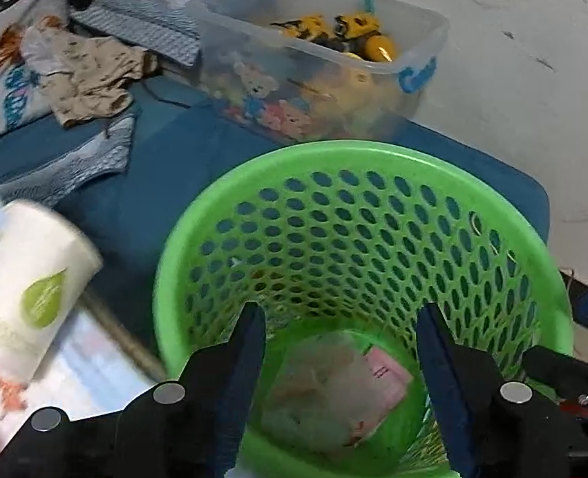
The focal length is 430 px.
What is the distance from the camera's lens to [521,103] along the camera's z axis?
74.0 centimetres

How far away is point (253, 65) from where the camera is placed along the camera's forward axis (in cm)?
71.7

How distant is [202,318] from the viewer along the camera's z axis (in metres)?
0.30

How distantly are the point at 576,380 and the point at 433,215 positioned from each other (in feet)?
0.73

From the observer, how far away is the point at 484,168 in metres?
0.81

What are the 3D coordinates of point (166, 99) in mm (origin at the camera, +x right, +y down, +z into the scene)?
(-301, -316, 917)

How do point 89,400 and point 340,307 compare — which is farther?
point 340,307

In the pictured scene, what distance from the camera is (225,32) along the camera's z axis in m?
0.69

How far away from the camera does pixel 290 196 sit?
13.81 inches

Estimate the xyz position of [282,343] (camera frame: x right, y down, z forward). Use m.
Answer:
(-0.013, 0.114, 0.457)

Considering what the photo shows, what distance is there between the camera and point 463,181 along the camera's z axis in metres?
0.32

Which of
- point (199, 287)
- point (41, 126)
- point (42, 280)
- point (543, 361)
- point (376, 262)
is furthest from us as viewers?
point (41, 126)

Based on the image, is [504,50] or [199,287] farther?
[504,50]

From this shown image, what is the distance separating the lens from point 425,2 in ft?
2.39

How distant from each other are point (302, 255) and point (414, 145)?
0.54 meters

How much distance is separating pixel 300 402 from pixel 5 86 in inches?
38.00

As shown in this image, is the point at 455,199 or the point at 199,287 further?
the point at 455,199

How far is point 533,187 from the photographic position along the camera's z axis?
0.78 m

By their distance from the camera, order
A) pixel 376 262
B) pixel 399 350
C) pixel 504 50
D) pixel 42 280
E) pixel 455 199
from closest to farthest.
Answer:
pixel 42 280 < pixel 455 199 < pixel 376 262 < pixel 399 350 < pixel 504 50

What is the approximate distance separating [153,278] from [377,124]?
0.45 meters

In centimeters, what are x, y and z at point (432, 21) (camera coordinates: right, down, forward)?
(26.6, -42.6, 72.4)

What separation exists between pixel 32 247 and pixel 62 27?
108.3cm

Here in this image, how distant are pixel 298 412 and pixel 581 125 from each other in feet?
2.45
